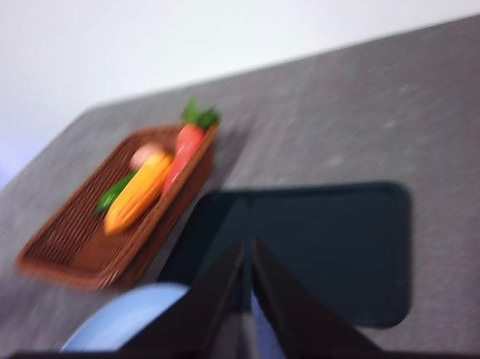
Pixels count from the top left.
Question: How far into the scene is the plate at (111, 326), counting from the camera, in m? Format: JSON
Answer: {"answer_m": 0.386}

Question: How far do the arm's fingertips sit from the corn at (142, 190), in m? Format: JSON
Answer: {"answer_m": 0.415}

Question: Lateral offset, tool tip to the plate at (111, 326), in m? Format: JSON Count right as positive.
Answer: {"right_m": -0.139}

